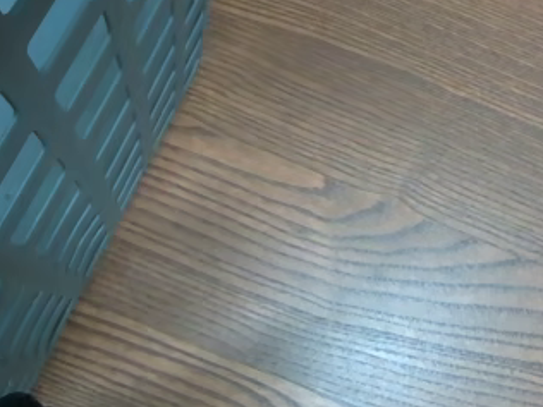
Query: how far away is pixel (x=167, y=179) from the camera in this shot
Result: The camera is 13.3in from pixel (x=167, y=179).
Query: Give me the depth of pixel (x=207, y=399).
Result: Roughly 12.1in.
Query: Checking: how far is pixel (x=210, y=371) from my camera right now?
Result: Roughly 12.3in from the viewpoint.
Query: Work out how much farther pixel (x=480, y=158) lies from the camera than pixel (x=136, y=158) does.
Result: 2.9in more distance.
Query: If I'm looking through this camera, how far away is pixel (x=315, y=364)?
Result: The camera is 12.5in from pixel (x=315, y=364).
